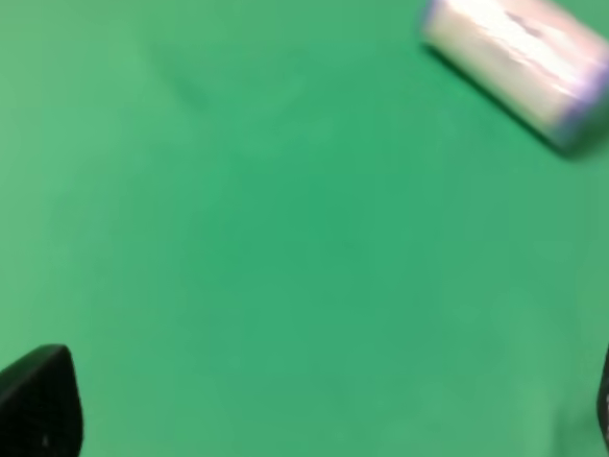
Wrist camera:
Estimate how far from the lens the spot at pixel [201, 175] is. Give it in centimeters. 37.9 cm
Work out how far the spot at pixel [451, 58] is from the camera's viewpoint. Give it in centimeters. 41.1 cm
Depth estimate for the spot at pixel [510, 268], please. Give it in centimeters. 36.1 cm
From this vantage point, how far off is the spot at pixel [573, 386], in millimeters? 106 mm
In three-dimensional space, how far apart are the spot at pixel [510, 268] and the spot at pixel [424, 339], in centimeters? 6.7 cm
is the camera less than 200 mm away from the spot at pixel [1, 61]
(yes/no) No
